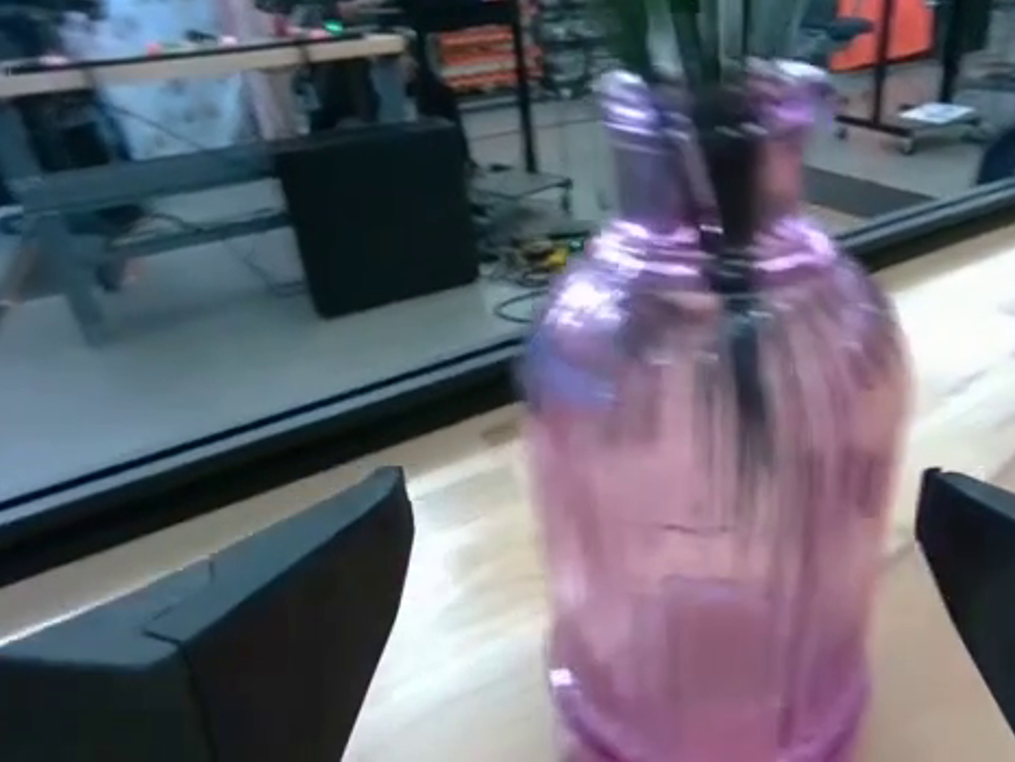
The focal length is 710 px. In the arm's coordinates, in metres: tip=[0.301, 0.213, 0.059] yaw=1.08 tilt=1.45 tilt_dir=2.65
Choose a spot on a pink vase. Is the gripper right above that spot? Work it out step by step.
Pink vase: at (711, 416)
Going straight down, the gripper lands at: (672, 499)
Offset right in the image ≈ 0.003 m
Offset up in the image ≈ -0.008 m, after correcting for the viewing angle (in raw pixels, the point is above the landing spot)
Image right, in the arm's axes = (cos(yaw), sin(yaw)) = (cos(1.08), sin(1.08)) = (0.471, 0.882)
Image up, in the arm's axes = (-sin(yaw), cos(yaw)) = (-0.882, 0.471)
Move = offset right × image right + offset up × image up = 0.003 × (0.471, 0.882) + (-0.008) × (-0.882, 0.471) = (0.008, -0.001) m
New position = tip + move = (0.301, 0.213) + (0.008, -0.001) = (0.309, 0.212) m
Length of the move = √(0.008² + (-0.001)²) = 0.008 m
Lined up (within 0.02 m)? 0.008 < 0.02, so yes
